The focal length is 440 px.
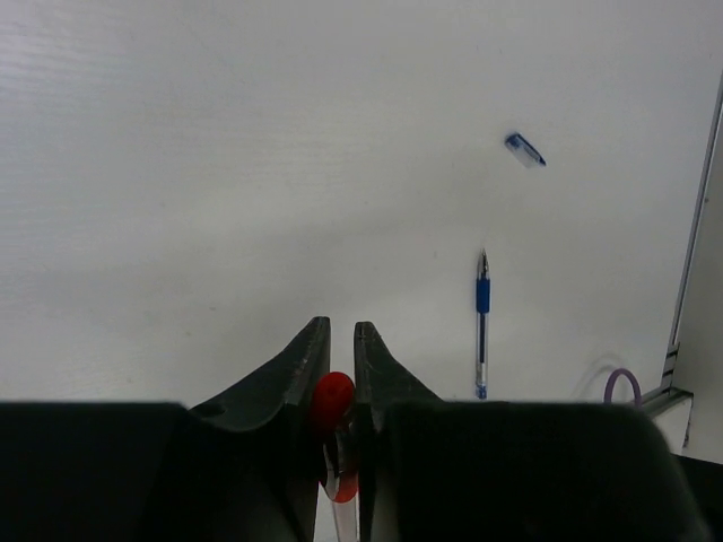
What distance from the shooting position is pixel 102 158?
0.212 m

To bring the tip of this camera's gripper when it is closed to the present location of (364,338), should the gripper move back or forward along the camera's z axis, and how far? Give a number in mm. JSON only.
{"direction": "back", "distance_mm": 28}

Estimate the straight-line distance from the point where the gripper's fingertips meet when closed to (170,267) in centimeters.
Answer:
13.4

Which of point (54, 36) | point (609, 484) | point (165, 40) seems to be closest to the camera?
point (609, 484)

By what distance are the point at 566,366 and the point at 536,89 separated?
27.7 centimetres

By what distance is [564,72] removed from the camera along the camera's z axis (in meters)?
0.356

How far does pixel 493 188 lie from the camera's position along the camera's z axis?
34.6 cm

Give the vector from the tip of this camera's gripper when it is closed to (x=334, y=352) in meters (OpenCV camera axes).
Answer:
(-0.010, 0.035, 0.158)

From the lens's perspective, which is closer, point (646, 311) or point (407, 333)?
point (407, 333)

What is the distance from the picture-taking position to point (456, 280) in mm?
350

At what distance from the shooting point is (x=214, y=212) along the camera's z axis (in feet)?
0.802

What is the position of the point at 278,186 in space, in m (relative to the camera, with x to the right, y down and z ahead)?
(-0.046, -0.054, 0.259)

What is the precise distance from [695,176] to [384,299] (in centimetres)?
43.3

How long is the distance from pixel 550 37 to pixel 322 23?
19.8 centimetres

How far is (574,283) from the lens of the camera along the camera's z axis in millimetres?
431

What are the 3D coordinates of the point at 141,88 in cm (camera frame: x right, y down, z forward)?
(-10.5, -9.3, 21.3)

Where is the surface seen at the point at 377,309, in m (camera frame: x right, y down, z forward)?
(0.015, 0.023, 0.317)

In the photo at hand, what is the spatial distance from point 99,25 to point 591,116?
0.374 m

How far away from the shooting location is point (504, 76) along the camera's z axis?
326 mm

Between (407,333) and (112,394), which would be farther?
(407,333)

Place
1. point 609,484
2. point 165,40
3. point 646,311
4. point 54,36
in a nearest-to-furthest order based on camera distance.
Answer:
point 609,484 → point 54,36 → point 165,40 → point 646,311

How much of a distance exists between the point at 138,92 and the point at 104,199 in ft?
0.180

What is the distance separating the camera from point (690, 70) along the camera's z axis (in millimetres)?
447

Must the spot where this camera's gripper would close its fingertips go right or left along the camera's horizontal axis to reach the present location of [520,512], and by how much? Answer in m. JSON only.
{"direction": "right", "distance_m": 0.016}

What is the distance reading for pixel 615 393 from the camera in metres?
0.529
